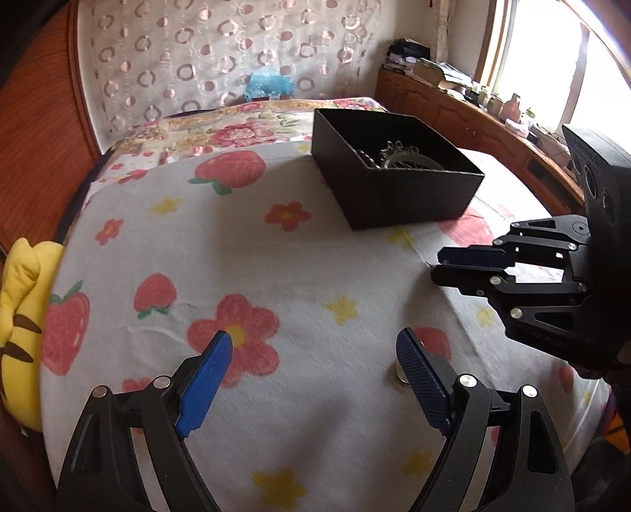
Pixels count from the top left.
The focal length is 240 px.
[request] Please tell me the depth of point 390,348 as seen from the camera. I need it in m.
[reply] Maybe 0.134 m.
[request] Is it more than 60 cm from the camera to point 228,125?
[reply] Yes.
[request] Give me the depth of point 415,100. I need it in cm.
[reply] Looks like 138.9 cm.
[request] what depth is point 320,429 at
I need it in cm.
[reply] Looks like 10.5 cm.
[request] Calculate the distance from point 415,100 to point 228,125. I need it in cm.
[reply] Straight line: 137.8 cm.
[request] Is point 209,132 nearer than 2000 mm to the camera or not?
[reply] Yes.
